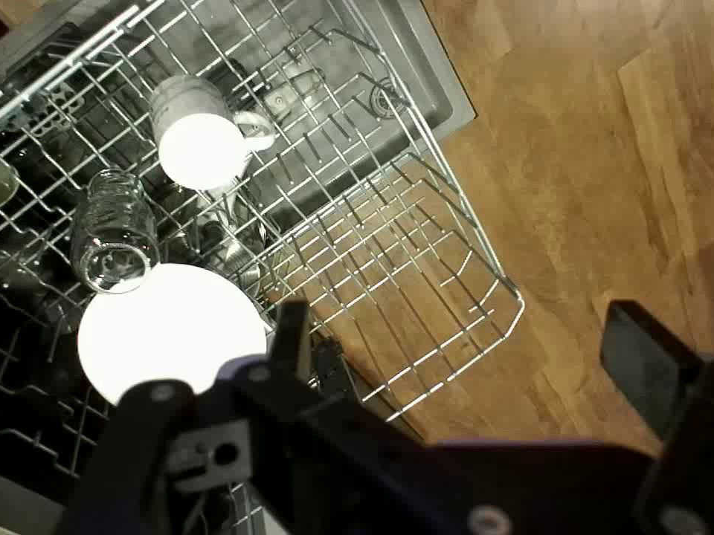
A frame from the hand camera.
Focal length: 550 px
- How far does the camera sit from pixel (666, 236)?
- 1723 mm
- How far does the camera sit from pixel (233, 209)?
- 704 mm
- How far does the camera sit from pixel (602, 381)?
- 2035 mm
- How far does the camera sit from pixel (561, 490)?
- 85 mm
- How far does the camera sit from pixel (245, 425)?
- 111 mm
